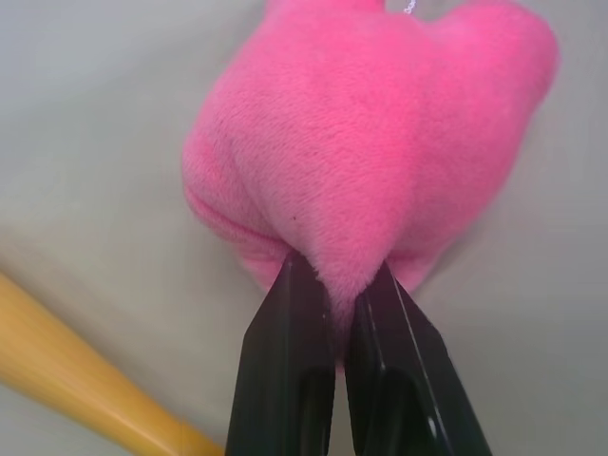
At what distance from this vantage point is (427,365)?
60mm

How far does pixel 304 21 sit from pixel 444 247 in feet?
0.216

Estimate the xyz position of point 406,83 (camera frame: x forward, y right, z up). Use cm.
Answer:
(7.4, 2.0, 2.9)

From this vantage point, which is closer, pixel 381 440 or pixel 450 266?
pixel 381 440

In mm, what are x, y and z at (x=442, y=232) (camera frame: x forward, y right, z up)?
(90, 33, -1)

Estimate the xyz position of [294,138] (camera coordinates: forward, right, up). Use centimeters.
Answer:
(7.1, -0.2, 1.7)

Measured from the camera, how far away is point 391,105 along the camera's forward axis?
2.83 inches

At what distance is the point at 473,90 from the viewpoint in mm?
79

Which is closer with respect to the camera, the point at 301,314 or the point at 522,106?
the point at 301,314

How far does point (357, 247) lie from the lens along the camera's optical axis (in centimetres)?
6.7

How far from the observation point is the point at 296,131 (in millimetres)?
71

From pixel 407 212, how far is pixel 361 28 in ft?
0.134

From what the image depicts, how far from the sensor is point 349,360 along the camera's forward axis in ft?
0.228

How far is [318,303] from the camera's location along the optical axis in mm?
63

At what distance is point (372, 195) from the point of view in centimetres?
6.8

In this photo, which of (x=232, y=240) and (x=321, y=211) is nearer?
(x=321, y=211)

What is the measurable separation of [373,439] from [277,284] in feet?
0.104

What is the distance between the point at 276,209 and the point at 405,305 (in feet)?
0.101

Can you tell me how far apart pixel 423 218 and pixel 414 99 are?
0.083 ft

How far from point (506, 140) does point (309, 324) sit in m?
0.061

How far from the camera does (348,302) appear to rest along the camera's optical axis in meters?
0.067
